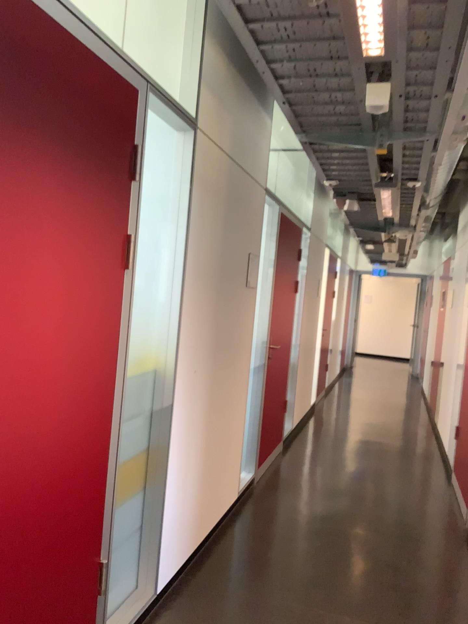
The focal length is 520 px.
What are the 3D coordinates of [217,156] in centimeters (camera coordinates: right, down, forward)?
(-9, -75, 255)

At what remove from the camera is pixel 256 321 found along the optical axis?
3.57 metres

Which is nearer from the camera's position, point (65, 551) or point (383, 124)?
point (65, 551)

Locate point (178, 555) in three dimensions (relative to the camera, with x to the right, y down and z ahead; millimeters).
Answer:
(-282, 1213, 2580)

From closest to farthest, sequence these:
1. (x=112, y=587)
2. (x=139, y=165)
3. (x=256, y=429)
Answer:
(x=139, y=165) → (x=112, y=587) → (x=256, y=429)

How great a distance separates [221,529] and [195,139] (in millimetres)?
2270

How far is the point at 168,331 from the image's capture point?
228 centimetres

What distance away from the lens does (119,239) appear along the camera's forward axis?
1.75m

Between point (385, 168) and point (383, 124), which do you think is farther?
point (385, 168)

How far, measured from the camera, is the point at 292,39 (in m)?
1.78

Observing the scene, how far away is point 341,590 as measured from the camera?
2.64 meters

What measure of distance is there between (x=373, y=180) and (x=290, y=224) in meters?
0.81

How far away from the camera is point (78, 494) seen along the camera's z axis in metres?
1.65

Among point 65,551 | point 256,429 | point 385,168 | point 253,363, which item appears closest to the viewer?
point 65,551

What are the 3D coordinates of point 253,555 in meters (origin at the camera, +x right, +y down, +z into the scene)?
(0.10, 1.36, 2.90)

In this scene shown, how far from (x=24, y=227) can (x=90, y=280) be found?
0.34 meters

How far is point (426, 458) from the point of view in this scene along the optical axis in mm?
4973

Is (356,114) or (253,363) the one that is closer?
(356,114)

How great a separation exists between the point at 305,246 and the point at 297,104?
2.55m

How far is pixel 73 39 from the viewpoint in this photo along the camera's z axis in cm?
140

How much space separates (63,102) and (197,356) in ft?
4.70

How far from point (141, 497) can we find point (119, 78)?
170cm

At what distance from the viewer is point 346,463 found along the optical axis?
4625 millimetres
